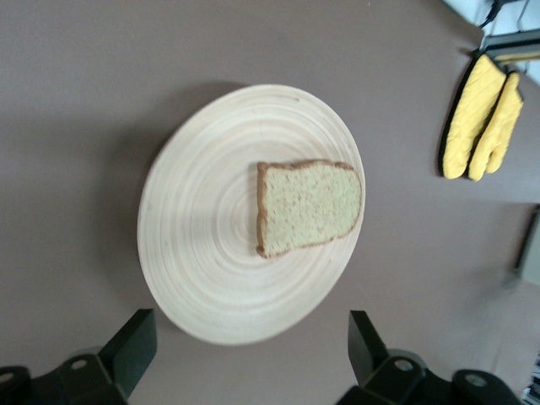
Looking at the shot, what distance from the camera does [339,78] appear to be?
438 millimetres

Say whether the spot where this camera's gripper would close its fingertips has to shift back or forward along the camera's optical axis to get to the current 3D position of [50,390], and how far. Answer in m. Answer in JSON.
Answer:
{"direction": "back", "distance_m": 0.065}

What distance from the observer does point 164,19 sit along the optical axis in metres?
0.300

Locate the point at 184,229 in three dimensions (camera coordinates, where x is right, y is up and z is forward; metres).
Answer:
(-0.092, -0.025, 0.341)

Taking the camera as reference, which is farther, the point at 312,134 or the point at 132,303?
the point at 312,134

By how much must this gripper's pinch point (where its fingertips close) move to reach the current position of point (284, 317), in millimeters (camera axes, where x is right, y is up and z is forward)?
(27, -89, 280)

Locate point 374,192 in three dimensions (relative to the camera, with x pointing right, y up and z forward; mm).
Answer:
(166, 22, 536)

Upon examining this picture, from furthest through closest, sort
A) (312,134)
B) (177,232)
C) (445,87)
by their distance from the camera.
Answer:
(445,87) → (312,134) → (177,232)

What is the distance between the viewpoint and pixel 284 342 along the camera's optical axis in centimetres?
49.8

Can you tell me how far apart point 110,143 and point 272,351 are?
365mm

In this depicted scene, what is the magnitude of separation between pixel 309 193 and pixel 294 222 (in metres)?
0.040

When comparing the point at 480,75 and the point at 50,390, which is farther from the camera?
the point at 480,75

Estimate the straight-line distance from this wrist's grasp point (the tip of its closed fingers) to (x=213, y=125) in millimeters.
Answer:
214

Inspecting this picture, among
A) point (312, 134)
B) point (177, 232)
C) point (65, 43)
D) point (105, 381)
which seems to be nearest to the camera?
point (105, 381)

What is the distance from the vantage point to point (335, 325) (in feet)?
1.832

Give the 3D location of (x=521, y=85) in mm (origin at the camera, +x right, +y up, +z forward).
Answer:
(577, 279, 751)

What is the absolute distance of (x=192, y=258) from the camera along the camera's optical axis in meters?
0.356

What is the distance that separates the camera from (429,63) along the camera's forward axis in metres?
0.538

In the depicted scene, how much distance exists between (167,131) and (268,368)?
37.1 cm

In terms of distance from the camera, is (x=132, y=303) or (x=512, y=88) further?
(x=512, y=88)

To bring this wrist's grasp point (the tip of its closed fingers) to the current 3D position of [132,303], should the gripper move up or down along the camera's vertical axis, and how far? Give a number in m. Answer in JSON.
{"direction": "down", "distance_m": 0.042}

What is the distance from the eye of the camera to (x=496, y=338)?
108.3 cm

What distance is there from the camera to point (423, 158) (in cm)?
59.2

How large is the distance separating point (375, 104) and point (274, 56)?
0.189 meters

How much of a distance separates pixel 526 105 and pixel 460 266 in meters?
0.425

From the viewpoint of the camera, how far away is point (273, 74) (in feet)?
1.254

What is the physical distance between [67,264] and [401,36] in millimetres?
524
